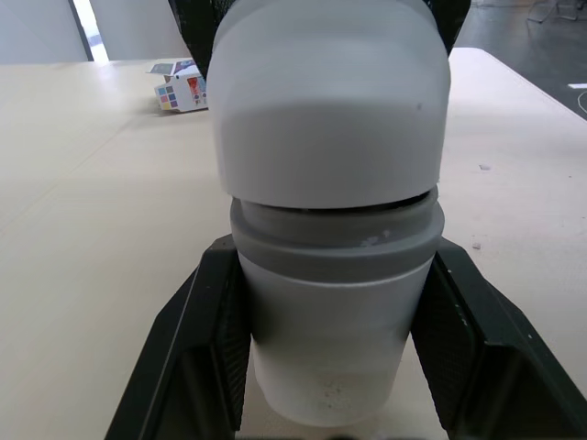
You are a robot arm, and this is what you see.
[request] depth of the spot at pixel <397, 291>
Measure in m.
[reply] 0.066
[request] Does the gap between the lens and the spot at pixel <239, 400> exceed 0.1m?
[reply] no
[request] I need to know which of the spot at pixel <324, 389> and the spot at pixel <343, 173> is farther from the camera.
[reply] spot at pixel <324, 389>
